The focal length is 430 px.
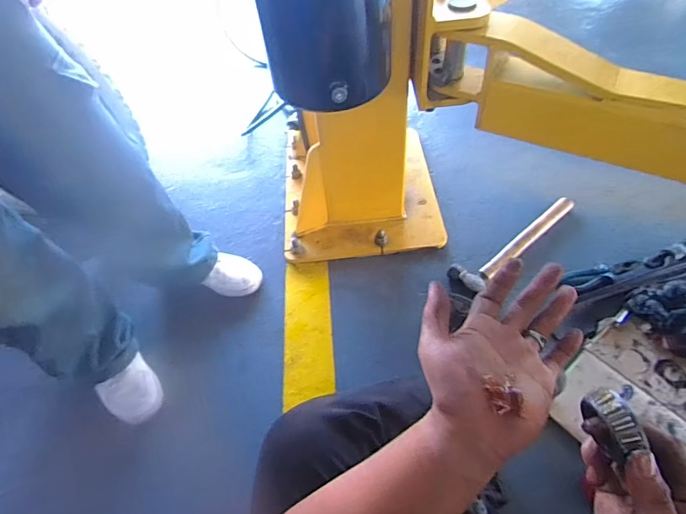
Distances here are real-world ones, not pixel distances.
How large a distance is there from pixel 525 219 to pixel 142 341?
36.82 inches

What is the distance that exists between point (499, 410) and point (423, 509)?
0.101m

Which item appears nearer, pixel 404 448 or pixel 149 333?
pixel 404 448

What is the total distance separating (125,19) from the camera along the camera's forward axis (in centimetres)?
119.5

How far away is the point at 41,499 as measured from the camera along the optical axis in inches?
30.56

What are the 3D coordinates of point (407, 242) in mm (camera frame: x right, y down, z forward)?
(154, -35, 1026)

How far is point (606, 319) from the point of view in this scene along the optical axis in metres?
0.884

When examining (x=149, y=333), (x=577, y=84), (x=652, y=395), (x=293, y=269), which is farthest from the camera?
(x=293, y=269)

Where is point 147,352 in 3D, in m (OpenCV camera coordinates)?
(-0.417, 0.204, 0.915)

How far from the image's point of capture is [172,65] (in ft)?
4.236

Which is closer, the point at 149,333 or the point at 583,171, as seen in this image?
the point at 149,333

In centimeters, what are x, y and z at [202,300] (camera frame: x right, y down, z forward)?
(-31.8, 10.0, 97.1)

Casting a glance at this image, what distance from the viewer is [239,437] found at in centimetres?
84.3

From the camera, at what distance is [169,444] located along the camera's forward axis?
0.846 metres

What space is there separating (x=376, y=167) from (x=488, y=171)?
37.8cm

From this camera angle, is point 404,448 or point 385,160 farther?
point 385,160

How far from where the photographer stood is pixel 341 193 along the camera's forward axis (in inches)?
40.32

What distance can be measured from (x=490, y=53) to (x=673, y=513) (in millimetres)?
655

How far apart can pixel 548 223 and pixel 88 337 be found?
1.030m

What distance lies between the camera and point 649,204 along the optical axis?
102.0cm

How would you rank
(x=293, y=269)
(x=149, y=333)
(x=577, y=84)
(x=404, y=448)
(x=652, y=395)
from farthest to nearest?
(x=293, y=269), (x=149, y=333), (x=652, y=395), (x=577, y=84), (x=404, y=448)

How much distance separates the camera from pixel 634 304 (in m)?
0.868

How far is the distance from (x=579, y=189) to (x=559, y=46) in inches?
19.78
